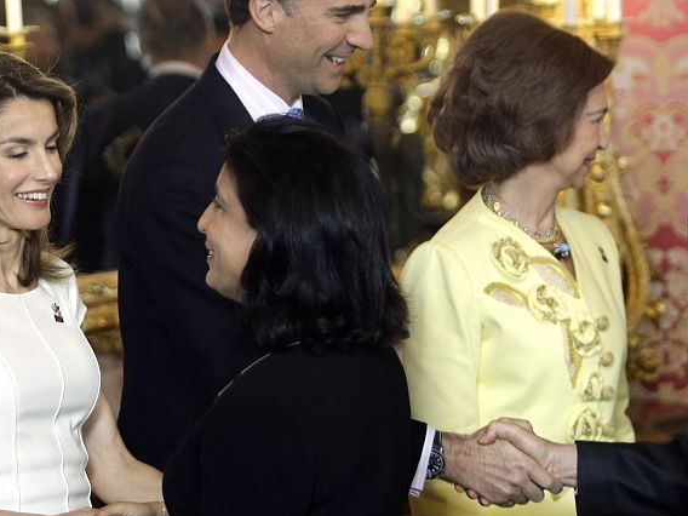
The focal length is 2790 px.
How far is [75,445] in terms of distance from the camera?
5381 millimetres

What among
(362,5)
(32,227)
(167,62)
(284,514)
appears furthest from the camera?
(167,62)

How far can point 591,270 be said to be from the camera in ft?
21.3

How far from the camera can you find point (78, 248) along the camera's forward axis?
27.7 ft

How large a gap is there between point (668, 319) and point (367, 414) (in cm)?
580

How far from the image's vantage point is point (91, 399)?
215 inches

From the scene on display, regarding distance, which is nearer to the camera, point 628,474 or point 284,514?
point 284,514

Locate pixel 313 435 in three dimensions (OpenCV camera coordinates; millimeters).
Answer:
(-46, 265, 4163)

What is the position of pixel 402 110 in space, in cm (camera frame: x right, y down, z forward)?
(20, -50, 949)

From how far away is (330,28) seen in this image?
620cm

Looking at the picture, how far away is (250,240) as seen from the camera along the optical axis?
14.5 ft

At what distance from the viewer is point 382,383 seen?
451 cm

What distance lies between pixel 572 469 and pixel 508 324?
0.35 m

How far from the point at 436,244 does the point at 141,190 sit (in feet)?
2.46

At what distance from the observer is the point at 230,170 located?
14.9ft

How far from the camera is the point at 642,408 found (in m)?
9.90

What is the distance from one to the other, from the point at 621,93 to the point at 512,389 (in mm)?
4113

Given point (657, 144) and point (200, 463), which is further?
point (657, 144)

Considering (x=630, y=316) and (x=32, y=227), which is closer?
(x=32, y=227)

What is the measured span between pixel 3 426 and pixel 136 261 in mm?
862

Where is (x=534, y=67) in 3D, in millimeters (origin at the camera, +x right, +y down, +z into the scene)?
(430, -430, 6283)

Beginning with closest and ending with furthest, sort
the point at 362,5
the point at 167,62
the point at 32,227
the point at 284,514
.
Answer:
the point at 284,514 → the point at 32,227 → the point at 362,5 → the point at 167,62

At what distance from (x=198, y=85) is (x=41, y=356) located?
1.10 meters
